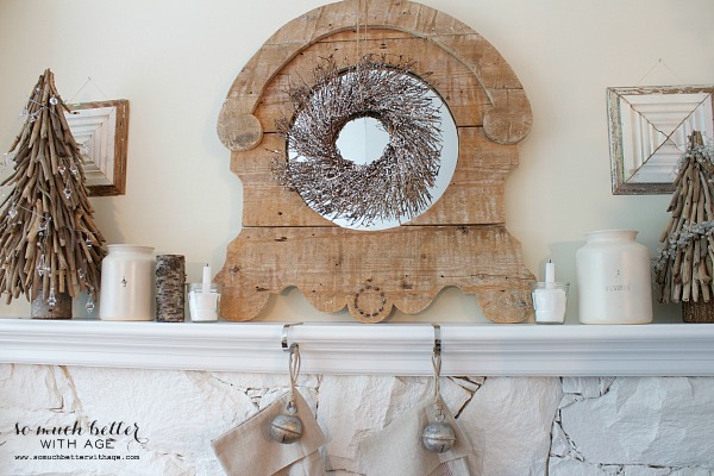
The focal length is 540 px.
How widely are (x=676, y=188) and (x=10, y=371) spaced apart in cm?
146

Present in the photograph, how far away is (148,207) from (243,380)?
49cm

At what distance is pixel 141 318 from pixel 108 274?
115 millimetres

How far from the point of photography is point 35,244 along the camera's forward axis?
114 cm

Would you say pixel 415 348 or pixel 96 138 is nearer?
pixel 415 348

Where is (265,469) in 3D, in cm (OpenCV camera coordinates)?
(-17, 44, 104)

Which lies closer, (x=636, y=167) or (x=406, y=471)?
(x=406, y=471)

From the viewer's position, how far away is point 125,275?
3.75 feet

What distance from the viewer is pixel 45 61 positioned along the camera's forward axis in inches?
54.8

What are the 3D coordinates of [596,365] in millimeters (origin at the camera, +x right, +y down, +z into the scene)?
(446, 238, 1013)

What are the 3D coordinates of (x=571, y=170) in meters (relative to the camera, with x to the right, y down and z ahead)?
(0.48, -0.15, 1.21)

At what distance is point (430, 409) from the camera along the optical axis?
3.37 ft

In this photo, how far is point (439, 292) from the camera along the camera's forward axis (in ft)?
3.82

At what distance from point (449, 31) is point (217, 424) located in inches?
38.9

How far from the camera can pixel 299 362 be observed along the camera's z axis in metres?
1.07

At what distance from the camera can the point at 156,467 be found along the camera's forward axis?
1.14 metres

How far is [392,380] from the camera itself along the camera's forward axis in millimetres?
1082

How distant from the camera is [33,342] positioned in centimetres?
113

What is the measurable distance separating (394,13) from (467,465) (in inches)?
38.4

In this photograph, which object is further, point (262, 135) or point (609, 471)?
point (262, 135)

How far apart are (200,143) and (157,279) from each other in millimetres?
358
